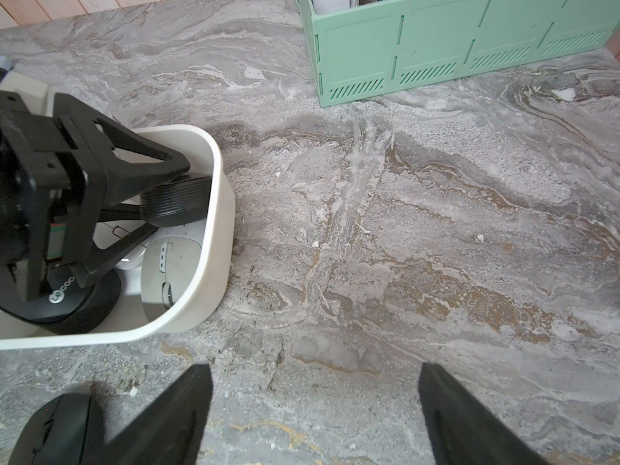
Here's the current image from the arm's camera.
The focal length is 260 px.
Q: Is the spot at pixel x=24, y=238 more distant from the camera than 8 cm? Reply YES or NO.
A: YES
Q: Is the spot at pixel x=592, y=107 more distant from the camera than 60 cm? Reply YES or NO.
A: NO
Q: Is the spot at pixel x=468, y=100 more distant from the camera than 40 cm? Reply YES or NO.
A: NO
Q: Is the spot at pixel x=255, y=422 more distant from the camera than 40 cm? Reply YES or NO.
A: NO
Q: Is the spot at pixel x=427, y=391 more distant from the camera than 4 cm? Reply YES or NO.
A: YES
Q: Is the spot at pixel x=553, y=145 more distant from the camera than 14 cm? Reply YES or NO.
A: YES
